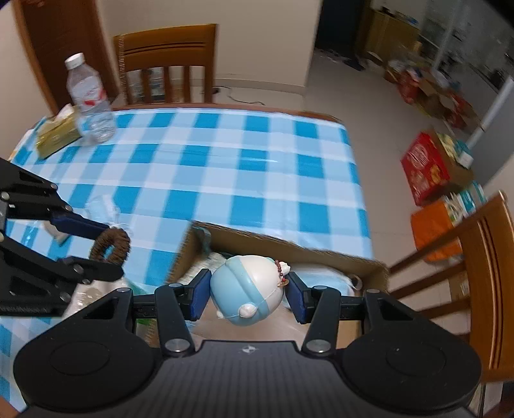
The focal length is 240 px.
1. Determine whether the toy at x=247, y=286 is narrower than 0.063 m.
Yes.
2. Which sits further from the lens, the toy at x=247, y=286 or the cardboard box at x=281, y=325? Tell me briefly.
It's the cardboard box.
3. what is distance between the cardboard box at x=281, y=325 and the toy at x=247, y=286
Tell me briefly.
Roughly 0.172 m.
